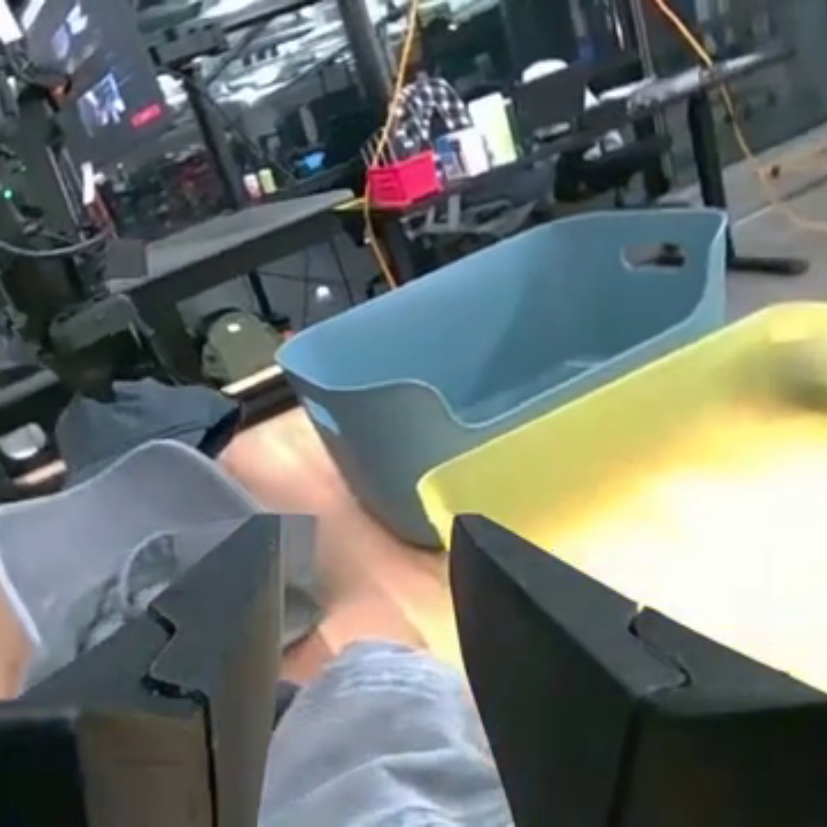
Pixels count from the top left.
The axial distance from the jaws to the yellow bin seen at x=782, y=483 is 0.252 meters.
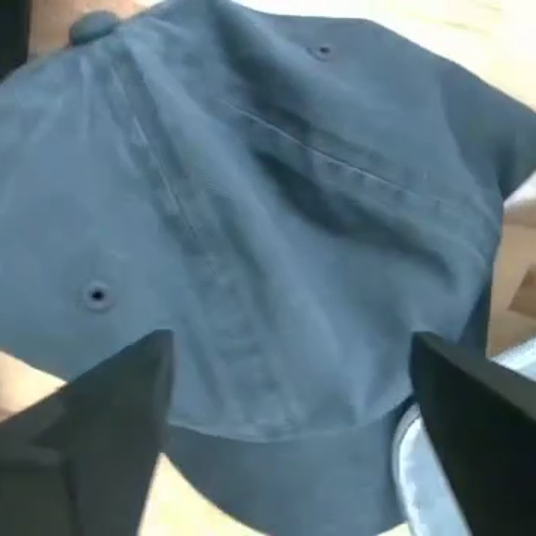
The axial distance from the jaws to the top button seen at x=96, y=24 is 0.063 meters.
